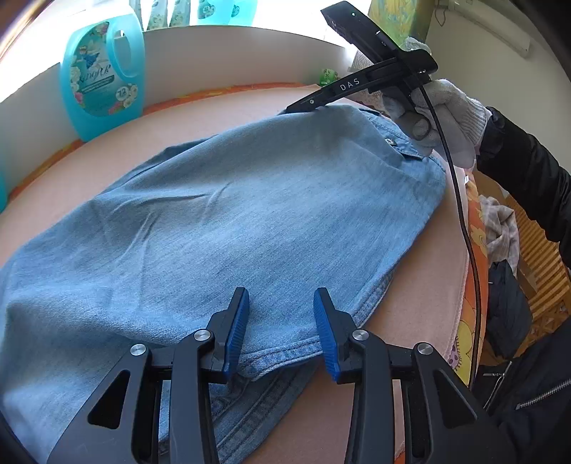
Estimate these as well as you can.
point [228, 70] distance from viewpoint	43.7 cm.
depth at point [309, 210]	17.2 cm.
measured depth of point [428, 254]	17.0 cm.
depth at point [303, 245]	15.0 cm.
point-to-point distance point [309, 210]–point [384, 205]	7.4 cm.
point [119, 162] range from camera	21.8 cm.
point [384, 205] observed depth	18.7 cm.
